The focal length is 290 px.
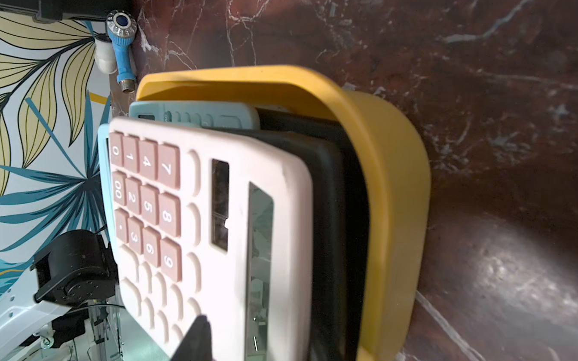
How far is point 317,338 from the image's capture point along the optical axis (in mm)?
85

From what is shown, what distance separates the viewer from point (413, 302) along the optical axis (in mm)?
150

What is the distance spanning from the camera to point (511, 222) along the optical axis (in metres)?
0.128

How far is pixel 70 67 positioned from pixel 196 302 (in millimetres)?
640

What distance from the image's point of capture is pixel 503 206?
129 mm

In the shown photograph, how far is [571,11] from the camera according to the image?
10.6 centimetres

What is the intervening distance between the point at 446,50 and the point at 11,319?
507 mm

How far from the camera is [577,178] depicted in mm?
113

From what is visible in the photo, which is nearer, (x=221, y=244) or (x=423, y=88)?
(x=221, y=244)

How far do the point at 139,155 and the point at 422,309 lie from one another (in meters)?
0.160

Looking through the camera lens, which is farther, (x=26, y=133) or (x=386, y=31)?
(x=26, y=133)

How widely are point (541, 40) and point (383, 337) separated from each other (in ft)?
0.366

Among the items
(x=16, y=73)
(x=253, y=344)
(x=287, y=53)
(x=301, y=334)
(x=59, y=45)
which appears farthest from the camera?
(x=59, y=45)

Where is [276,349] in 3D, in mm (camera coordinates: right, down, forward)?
(-4, 44, 84)

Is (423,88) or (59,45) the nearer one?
(423,88)

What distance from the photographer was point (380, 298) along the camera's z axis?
0.099 m

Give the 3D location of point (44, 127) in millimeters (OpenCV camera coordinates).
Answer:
(-507, -102, 534)

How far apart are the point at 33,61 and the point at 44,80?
0.115 ft

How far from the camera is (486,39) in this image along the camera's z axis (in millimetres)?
122

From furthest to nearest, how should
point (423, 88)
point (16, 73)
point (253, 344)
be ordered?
point (16, 73) > point (423, 88) > point (253, 344)

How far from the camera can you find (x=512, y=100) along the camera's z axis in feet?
0.395

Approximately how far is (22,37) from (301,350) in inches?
27.51

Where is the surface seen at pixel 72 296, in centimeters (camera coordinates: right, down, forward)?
(-28.0, 13.9, 34.5)
